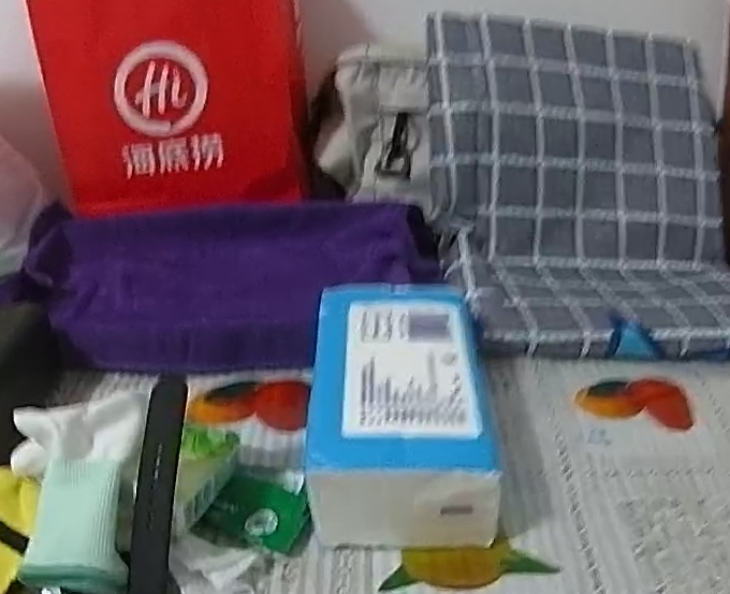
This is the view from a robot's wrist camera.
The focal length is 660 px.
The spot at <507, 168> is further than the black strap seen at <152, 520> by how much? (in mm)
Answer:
Around 257 mm
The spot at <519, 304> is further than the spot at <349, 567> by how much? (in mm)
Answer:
Around 164 mm
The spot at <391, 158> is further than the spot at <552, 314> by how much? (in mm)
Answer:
Around 143 mm
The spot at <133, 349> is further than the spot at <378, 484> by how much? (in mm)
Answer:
Around 145 mm
